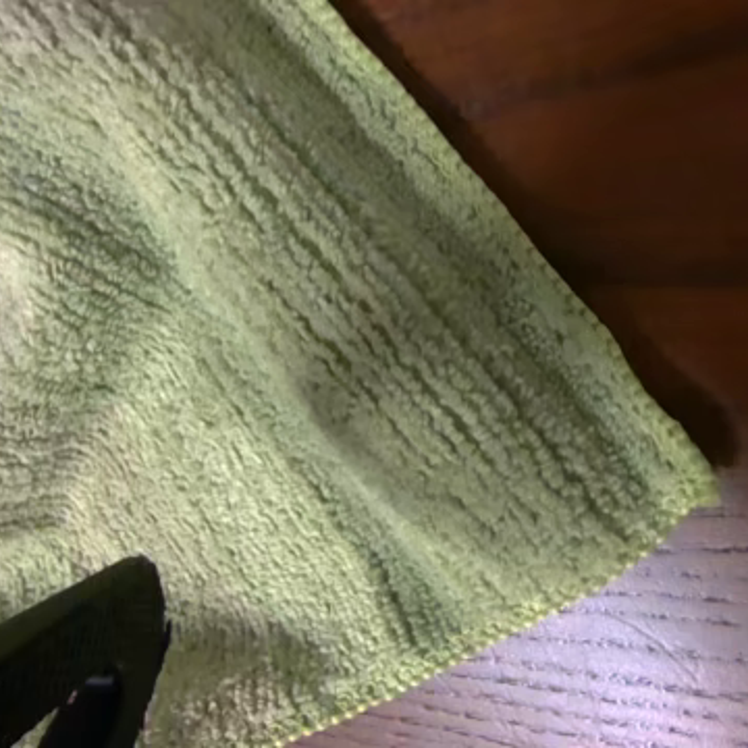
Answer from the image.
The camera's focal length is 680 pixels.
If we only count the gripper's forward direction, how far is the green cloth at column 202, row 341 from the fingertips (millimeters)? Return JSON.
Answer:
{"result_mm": 46}
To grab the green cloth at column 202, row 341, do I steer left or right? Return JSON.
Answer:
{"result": "left"}
